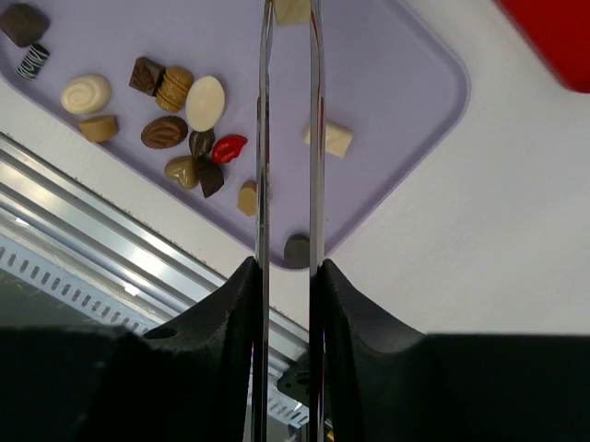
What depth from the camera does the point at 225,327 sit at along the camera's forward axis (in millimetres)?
78

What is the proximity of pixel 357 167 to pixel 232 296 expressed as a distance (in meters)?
0.219

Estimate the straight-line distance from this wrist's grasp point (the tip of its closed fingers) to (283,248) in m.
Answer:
0.183

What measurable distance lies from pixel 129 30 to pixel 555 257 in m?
0.409

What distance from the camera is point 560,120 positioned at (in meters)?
0.281

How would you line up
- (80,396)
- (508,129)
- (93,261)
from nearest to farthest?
(80,396), (508,129), (93,261)

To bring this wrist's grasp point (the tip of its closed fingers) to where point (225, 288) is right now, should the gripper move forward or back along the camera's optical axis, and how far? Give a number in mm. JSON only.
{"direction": "back", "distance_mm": 41}

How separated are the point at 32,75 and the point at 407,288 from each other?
0.364 metres

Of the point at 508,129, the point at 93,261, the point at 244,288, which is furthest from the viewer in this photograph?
the point at 93,261

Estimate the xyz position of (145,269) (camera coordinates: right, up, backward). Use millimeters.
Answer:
(-147, -47, -349)

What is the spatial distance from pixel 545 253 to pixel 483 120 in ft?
0.486

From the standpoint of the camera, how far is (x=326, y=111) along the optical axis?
28.0 cm

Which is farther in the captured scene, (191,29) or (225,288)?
(191,29)

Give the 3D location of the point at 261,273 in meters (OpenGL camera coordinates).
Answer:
(-0.013, -0.019, -0.130)

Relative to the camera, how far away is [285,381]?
40.4cm

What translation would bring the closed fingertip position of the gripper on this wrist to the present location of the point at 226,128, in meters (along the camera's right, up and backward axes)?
(-0.053, 0.091, -0.137)

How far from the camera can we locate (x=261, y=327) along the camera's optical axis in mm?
129

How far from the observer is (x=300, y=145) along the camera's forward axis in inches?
11.48

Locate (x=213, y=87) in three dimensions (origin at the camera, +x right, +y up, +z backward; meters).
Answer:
(-0.060, 0.097, -0.261)

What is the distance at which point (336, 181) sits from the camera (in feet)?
0.998

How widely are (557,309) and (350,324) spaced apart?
0.384 meters

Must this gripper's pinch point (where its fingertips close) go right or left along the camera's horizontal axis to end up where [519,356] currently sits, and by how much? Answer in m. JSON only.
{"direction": "right", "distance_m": 0.023}

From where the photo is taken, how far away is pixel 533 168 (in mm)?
299

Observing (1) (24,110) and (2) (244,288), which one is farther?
(1) (24,110)

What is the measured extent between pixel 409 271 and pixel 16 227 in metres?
0.370

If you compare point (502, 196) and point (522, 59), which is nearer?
point (522, 59)

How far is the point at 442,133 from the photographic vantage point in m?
0.279
